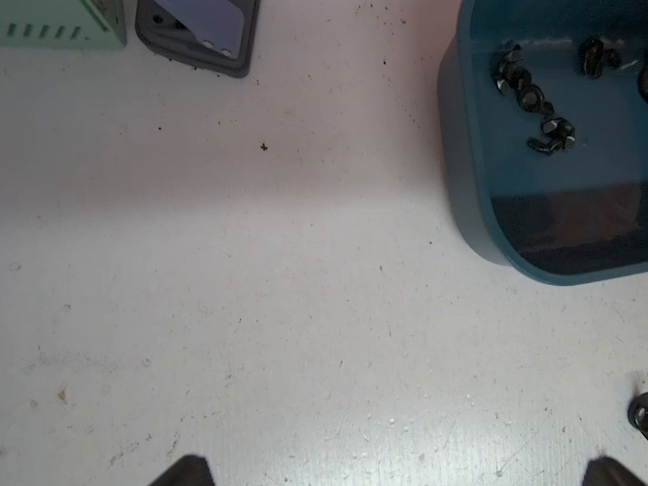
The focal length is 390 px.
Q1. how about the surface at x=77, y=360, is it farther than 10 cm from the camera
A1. yes

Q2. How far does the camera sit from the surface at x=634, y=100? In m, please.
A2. about 0.262 m

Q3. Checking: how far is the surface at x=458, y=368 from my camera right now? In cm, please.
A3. about 24.1 cm

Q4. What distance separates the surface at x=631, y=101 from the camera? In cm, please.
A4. about 26.1 cm

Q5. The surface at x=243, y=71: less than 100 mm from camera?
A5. no

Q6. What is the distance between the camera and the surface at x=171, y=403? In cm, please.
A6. about 22.7 cm

